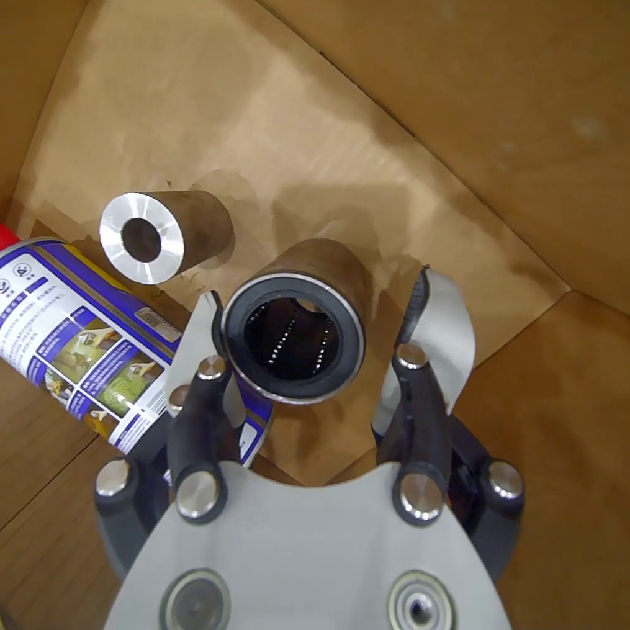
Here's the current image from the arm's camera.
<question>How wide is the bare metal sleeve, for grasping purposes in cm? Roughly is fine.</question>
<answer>Roughly 4 cm.</answer>
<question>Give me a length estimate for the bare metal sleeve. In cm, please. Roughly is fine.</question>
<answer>6 cm.</answer>
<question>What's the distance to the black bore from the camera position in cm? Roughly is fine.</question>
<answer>Close to 12 cm.</answer>
